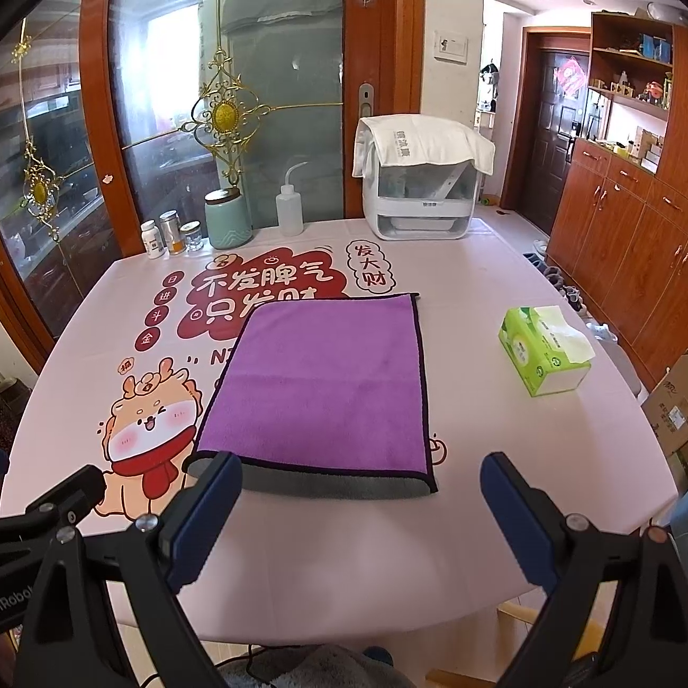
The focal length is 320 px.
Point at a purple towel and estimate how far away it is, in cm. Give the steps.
Position in the image: (320, 390)
Opposite edges: (209, 406), (426, 394)
Apparent size = √((426 - 209)² + (406 - 394)²) = 217 px
Actual size ≈ 30.0 cm
Distance = focal length · actual size / apparent size = 320 · 30.0 / 217 = 44.2 cm
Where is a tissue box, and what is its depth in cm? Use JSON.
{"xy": [549, 352], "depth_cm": 40.2}
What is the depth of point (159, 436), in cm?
38.1
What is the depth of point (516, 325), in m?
0.452
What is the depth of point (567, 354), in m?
0.397
